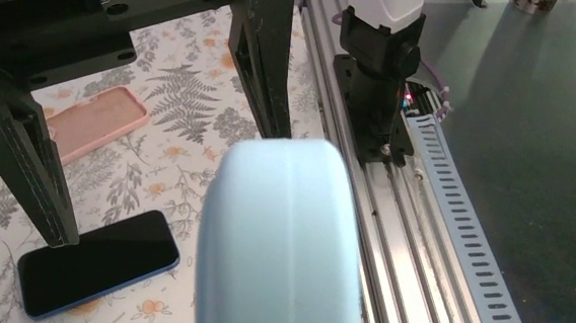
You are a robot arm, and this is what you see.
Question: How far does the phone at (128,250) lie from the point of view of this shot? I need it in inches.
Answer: That's 17.3 inches.

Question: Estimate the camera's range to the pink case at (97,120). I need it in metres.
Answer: About 0.554 metres.

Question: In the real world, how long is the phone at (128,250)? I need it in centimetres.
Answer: About 14.6 centimetres, I think.

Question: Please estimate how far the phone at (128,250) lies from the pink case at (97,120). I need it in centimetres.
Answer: Somewhere around 19.7 centimetres.

